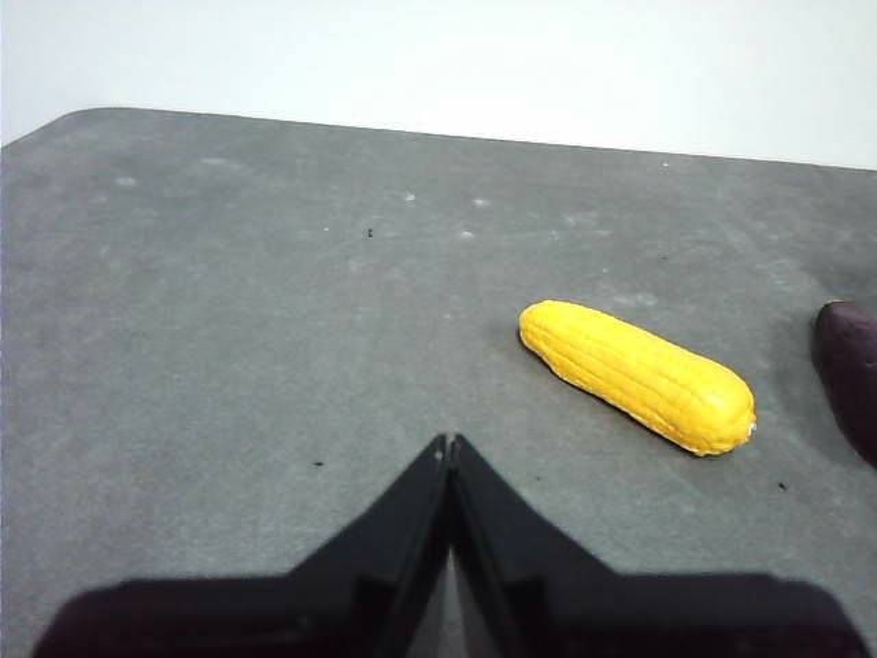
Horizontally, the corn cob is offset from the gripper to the right.
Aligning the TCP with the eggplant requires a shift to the right.
